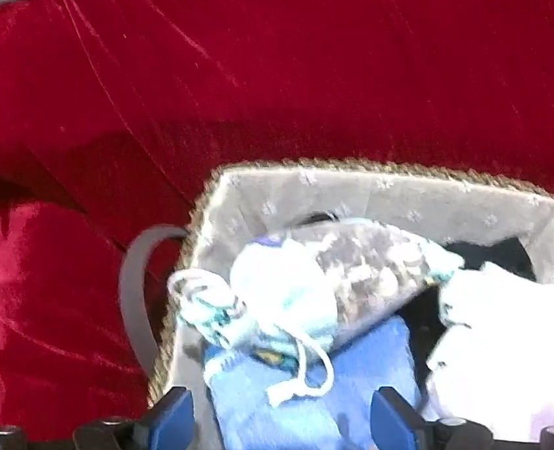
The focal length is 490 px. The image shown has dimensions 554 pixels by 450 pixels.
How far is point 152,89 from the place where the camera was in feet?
0.881

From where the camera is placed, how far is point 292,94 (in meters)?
0.280

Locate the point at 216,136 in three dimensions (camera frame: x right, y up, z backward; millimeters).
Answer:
(-32, 48, -260)

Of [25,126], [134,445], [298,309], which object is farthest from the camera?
[25,126]

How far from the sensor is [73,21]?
0.978 feet

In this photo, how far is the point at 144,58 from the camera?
280 mm

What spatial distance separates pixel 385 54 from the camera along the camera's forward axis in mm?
311

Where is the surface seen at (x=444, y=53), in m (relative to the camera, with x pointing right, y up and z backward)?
(0.113, 0.121, -0.311)

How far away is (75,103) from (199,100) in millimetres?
71

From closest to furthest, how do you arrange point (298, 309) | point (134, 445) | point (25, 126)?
point (134, 445) < point (298, 309) < point (25, 126)

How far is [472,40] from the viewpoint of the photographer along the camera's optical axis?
0.315 meters

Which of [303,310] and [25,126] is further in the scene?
[25,126]

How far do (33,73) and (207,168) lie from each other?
0.430ft

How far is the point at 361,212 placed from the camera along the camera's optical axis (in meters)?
0.275

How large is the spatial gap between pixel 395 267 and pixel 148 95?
0.166m

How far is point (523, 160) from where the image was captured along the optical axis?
0.911ft

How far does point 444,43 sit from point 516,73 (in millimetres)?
54

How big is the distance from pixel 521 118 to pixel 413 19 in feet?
0.342

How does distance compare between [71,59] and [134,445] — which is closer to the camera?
[134,445]

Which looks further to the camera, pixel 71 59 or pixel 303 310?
pixel 71 59

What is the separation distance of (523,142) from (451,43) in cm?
8.8

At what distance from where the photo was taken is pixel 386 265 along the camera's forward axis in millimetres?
192

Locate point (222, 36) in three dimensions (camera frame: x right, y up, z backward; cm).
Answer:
(-3.5, 12.2, -29.8)
